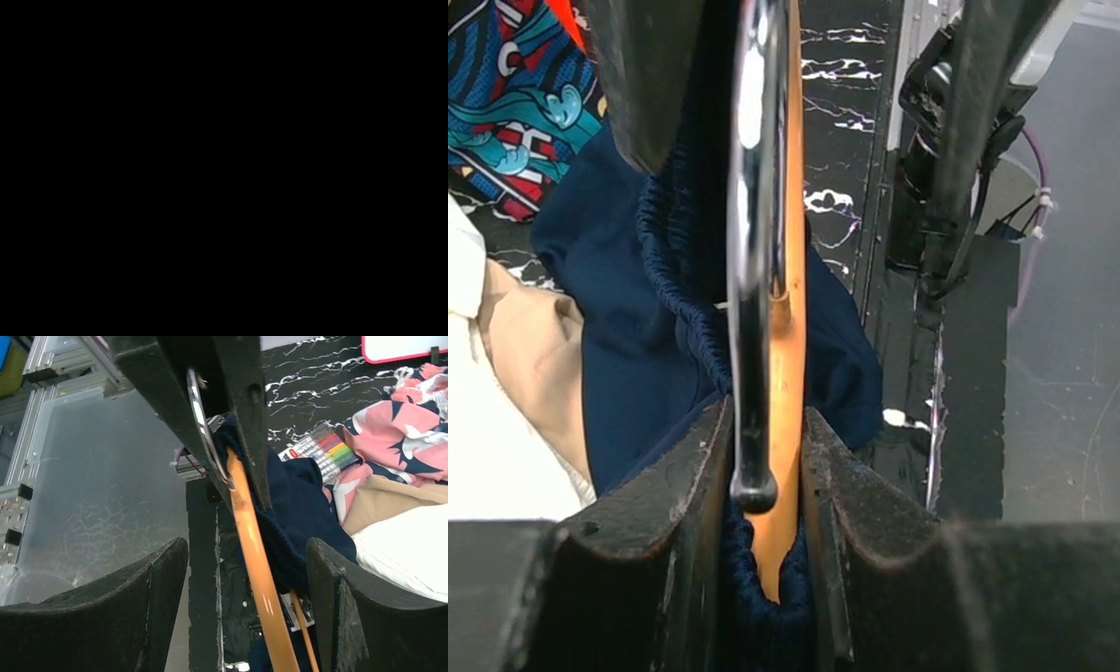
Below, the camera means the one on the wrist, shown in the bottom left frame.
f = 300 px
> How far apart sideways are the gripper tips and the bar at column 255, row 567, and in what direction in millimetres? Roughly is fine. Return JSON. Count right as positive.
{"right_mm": 5}
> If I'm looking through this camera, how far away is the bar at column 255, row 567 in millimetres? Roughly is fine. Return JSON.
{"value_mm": 148}
